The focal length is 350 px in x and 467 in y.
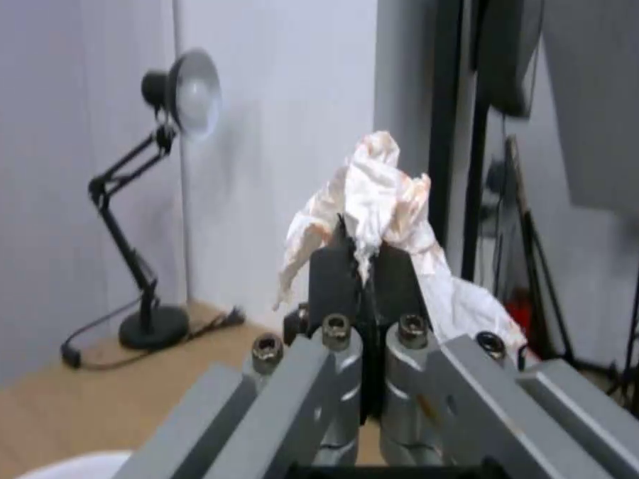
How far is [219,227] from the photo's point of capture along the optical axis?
878 mm

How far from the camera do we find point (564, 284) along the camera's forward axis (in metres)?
2.35

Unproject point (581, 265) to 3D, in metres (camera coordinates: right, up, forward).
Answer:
(1.760, -0.132, 2.278)

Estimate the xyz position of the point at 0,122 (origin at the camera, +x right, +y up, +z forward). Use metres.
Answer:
(-0.782, 0.215, 0.847)

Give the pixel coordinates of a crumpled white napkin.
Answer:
(378,199)

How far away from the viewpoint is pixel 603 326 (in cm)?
226.3

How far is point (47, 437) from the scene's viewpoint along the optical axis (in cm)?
51.0

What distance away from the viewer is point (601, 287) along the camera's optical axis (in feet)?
7.34

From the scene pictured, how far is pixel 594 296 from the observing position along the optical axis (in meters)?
2.27

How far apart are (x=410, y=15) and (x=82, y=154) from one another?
0.95m

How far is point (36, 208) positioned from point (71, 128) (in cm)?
19.1

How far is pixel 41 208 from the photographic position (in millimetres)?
935

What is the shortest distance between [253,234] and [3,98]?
669mm

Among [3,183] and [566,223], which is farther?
[566,223]

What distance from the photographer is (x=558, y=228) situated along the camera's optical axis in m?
2.32

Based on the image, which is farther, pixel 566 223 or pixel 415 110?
pixel 566 223

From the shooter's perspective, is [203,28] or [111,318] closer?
[203,28]

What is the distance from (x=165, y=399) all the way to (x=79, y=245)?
26.03 inches
